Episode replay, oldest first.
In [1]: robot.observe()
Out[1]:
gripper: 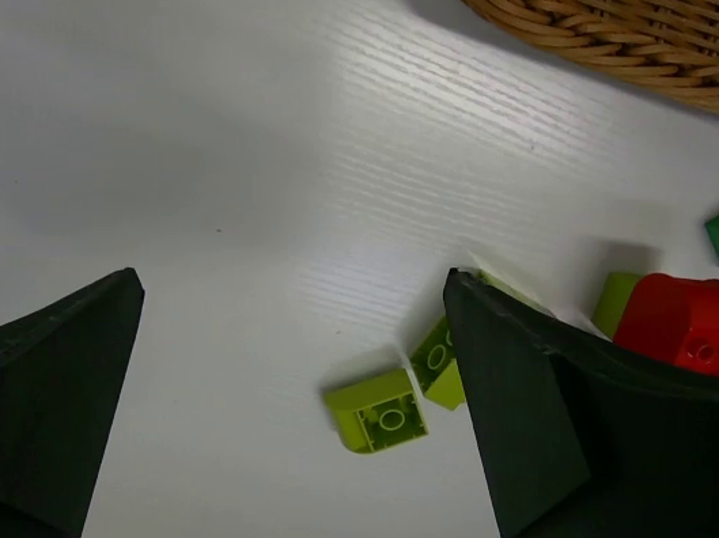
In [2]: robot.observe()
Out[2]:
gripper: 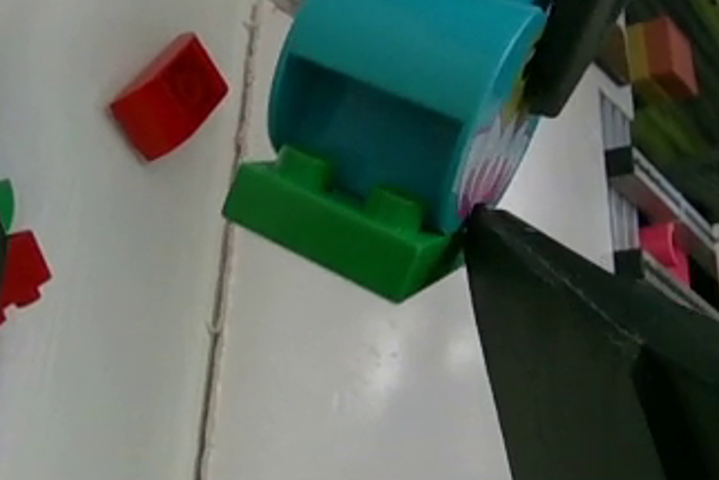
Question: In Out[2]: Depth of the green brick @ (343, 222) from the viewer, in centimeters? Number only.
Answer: 12.9

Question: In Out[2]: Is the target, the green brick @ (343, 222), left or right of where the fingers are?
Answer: right

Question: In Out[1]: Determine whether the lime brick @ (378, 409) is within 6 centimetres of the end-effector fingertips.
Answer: No

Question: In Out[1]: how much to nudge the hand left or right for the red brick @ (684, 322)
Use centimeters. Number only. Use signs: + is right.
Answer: +16.8

